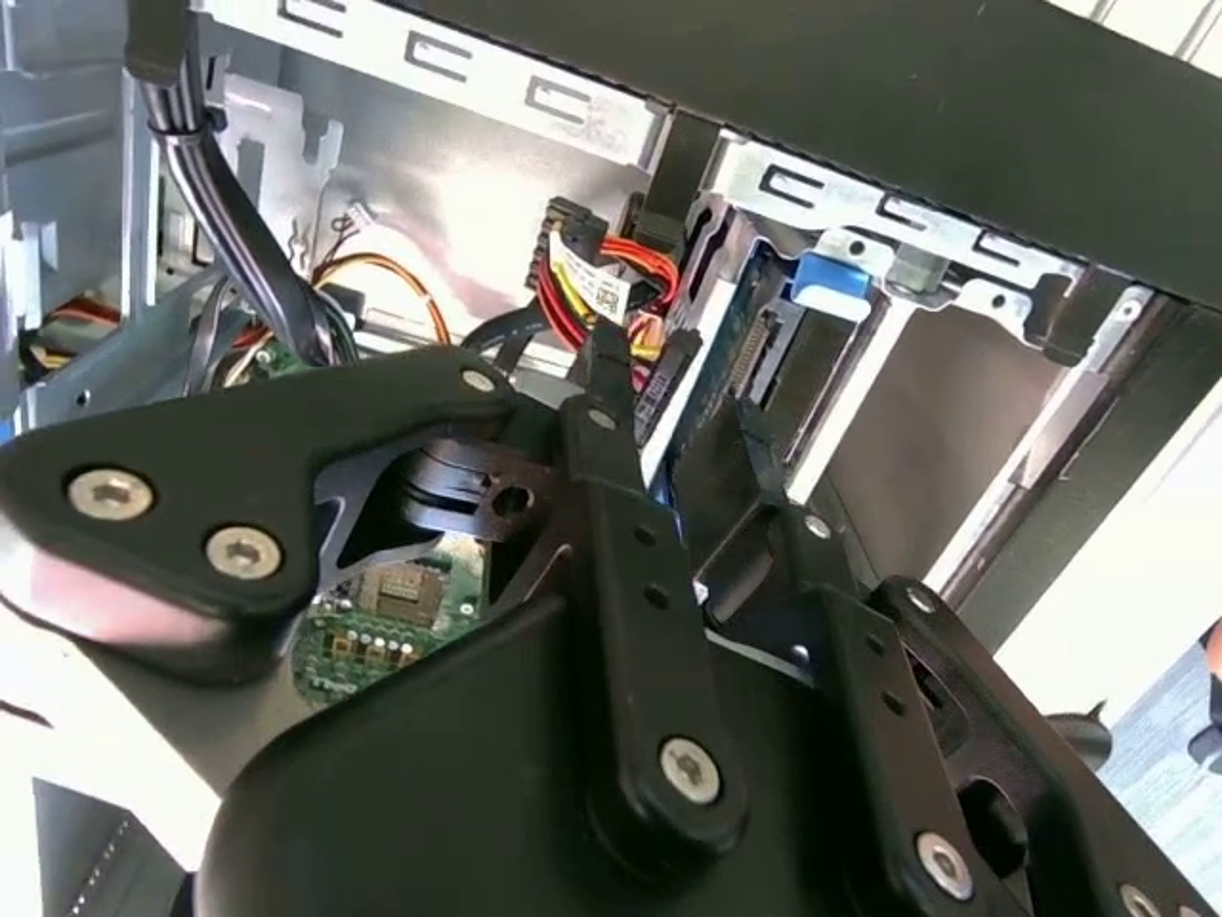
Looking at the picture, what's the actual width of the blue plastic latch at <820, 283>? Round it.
Maybe 1 centimeter.
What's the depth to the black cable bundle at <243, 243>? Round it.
Around 19 centimeters.
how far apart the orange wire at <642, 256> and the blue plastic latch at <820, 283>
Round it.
roughly 6 centimeters
